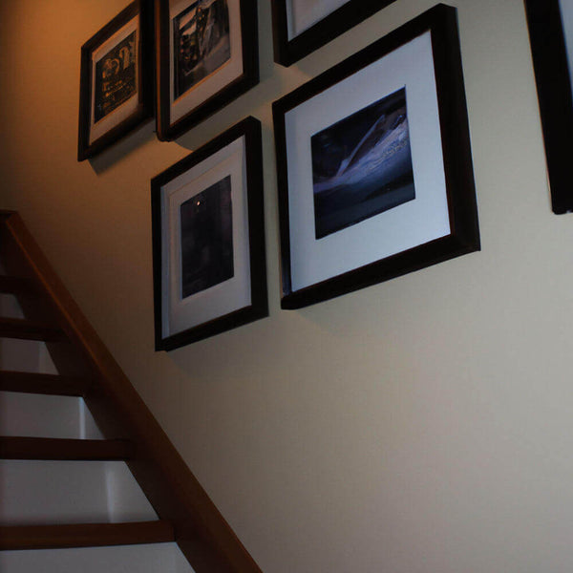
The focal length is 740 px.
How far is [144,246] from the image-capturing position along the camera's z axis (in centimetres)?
220

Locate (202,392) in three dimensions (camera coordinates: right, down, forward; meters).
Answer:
(-0.21, 0.27, 1.86)

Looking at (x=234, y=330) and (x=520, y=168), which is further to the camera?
(x=234, y=330)

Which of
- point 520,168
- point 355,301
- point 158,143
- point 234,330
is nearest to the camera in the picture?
point 520,168

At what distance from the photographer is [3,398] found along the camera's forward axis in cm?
217

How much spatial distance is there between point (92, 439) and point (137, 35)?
1.26 meters

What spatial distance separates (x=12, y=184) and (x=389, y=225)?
219 cm

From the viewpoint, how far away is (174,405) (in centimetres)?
196

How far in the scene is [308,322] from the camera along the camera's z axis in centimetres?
158

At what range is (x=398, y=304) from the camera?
1.38 meters

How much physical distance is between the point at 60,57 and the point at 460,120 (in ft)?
6.69

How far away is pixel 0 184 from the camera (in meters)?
3.18

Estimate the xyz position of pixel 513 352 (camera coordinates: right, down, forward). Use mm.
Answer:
(361, 106, 1173)

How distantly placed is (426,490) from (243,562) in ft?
1.83

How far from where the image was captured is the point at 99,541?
1691mm

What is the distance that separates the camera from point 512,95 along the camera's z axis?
124 centimetres

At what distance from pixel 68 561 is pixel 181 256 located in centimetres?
79

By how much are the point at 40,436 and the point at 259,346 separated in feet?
2.97

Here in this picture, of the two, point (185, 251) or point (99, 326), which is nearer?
point (185, 251)

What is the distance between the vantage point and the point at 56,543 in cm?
163

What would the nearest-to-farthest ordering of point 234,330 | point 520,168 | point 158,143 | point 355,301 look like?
point 520,168 < point 355,301 < point 234,330 < point 158,143

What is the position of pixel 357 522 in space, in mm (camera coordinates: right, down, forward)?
(135, 447, 1395)

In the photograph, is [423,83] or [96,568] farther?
[96,568]
